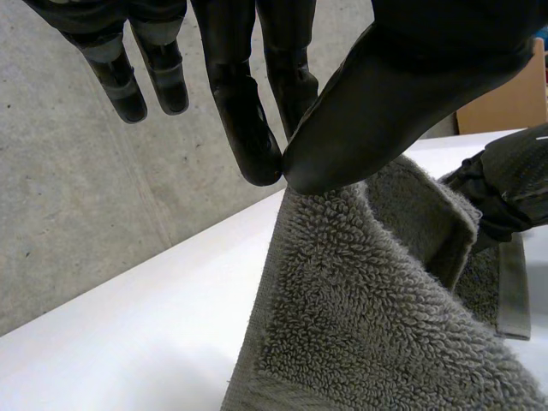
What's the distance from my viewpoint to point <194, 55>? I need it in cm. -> 67.8 cm
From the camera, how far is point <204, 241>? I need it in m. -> 0.634 m
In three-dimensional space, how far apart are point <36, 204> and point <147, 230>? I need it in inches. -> 7.2 in
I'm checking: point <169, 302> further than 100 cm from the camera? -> no
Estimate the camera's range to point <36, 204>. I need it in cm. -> 53.4 cm
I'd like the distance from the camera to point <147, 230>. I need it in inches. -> 25.3 in
